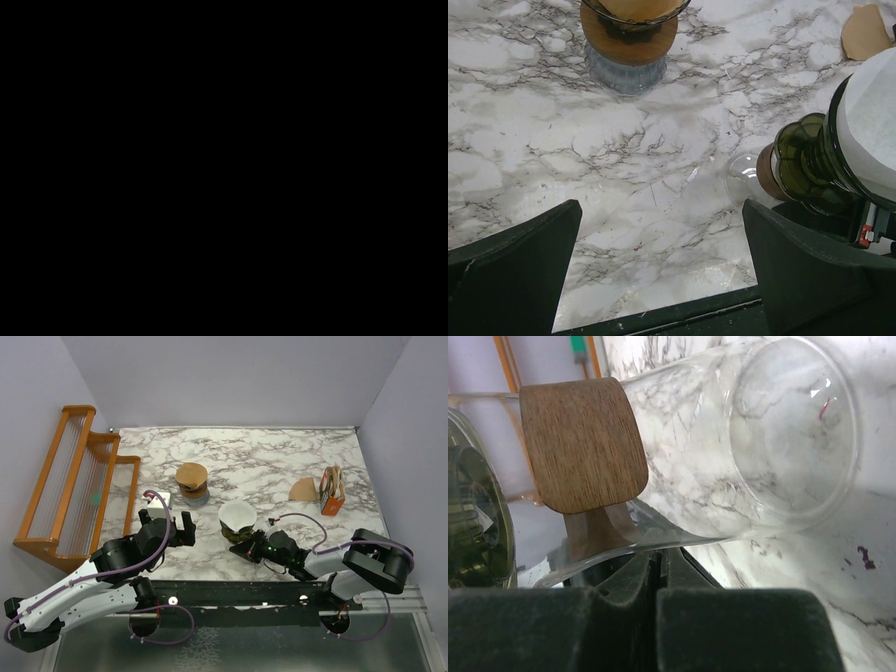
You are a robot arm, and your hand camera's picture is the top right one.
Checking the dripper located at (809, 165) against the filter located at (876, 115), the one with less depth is the filter.
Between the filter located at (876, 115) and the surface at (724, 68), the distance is 28.8 centimeters.
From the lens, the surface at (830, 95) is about 44.7 centimeters away.
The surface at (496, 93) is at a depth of 34.4 centimeters.
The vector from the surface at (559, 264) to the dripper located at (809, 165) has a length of 20.8 centimeters.
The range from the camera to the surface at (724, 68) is 41.7 centimeters.
